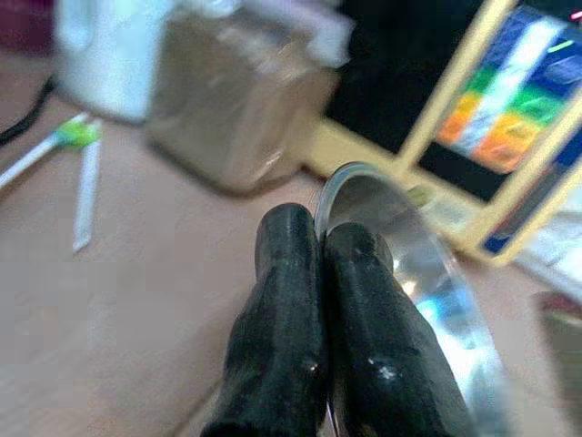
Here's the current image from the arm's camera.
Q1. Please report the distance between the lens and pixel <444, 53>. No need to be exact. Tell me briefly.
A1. Maybe 276 mm.

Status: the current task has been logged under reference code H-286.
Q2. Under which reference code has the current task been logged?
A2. H-286

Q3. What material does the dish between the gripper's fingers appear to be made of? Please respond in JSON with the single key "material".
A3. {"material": "metal"}

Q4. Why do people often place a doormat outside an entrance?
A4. A doormat allows people to wipe dirt and moisture from their shoes before going inside.

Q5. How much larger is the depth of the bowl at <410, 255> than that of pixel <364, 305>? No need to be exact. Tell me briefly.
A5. Roughly 142 mm.

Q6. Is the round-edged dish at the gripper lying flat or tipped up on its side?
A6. Tipped up on its side

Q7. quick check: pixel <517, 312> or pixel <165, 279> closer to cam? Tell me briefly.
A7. Pixel <165, 279>.

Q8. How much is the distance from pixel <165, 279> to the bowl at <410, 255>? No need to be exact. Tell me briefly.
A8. My estimate is 137 mm.

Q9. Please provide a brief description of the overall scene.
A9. Two dark gripper fingers hold a shiny, round-edged dish above a brownish surface. Behind them are a boxy container with brownish contents, a pale rounded vessel and a light wooden frame with a rainbow-coloured item. Slender white items, one with a green part, lie to the left, and much of the background is blurred.

